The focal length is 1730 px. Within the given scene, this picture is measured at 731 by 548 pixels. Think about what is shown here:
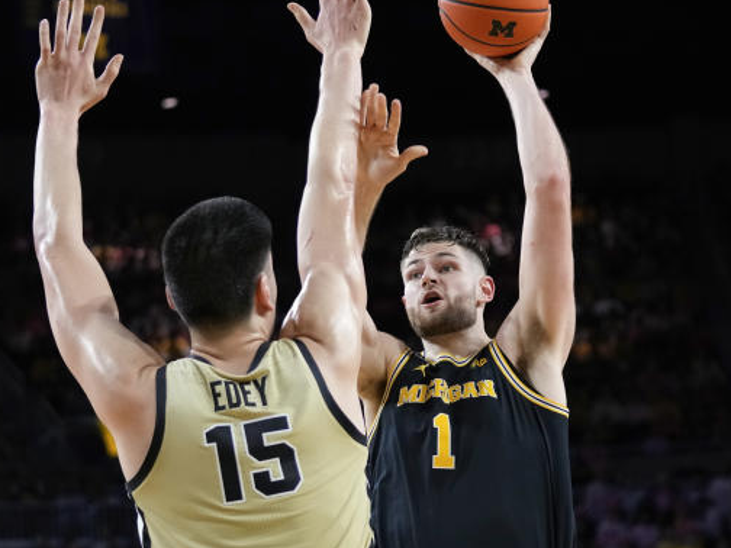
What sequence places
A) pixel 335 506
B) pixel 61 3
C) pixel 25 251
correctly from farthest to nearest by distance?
pixel 25 251
pixel 61 3
pixel 335 506

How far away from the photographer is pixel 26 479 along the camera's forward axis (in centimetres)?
2190

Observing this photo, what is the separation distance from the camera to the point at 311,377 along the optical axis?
156 inches

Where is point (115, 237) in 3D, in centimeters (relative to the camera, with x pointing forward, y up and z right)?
(2699, 57, -388)

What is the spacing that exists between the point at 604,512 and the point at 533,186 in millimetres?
15985

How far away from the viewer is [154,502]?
3902 millimetres

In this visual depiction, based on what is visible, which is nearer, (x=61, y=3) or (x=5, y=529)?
(x=61, y=3)

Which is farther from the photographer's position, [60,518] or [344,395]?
[60,518]

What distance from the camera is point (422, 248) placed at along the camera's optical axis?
5.82 meters

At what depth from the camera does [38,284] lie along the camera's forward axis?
26.5m

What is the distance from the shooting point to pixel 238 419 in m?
3.87

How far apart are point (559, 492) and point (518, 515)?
217 millimetres

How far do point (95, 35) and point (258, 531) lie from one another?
1569 mm

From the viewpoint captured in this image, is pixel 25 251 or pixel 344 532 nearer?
pixel 344 532

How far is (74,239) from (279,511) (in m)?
0.87

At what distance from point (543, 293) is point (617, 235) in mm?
22399

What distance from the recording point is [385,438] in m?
5.69

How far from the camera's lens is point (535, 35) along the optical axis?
614 centimetres

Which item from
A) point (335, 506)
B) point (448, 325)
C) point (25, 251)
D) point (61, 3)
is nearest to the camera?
point (335, 506)

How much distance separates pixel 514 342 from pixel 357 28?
1.48m

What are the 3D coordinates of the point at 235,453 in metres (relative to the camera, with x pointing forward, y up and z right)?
(3.84, -0.40, -0.29)

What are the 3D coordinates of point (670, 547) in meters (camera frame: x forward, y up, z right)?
(19.59, -3.10, 3.47)

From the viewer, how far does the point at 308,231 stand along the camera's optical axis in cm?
422
